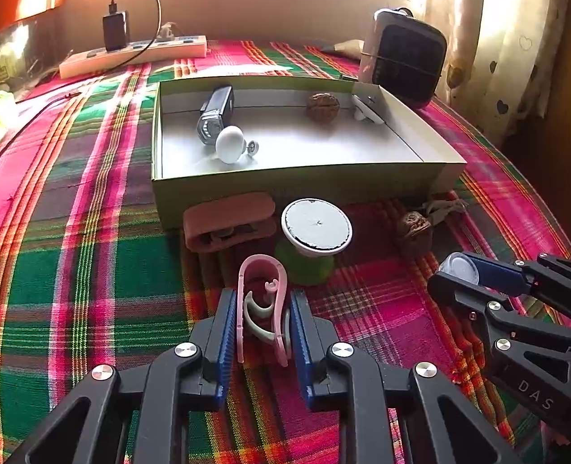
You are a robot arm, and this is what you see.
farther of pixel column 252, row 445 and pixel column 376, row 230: pixel column 376, row 230
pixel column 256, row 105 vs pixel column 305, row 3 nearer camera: pixel column 256, row 105
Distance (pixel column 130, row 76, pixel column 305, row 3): 444 mm
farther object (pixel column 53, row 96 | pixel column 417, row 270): pixel column 53, row 96
